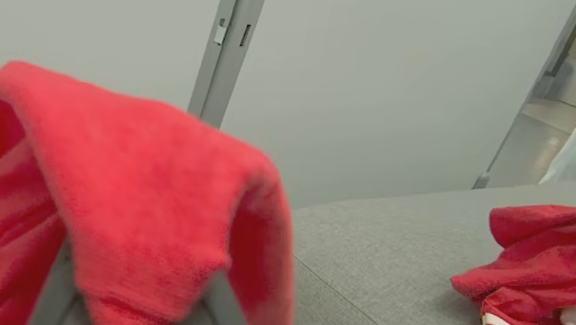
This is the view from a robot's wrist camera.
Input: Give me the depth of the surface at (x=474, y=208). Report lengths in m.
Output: The camera is 0.834 metres from the surface at (x=474, y=208).
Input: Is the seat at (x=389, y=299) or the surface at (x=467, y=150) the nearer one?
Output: The seat at (x=389, y=299) is closest.
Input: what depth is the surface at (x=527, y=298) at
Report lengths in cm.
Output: Its depth is about 52.5 centimetres.
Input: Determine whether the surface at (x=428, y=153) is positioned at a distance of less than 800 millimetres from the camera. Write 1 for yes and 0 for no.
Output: 0
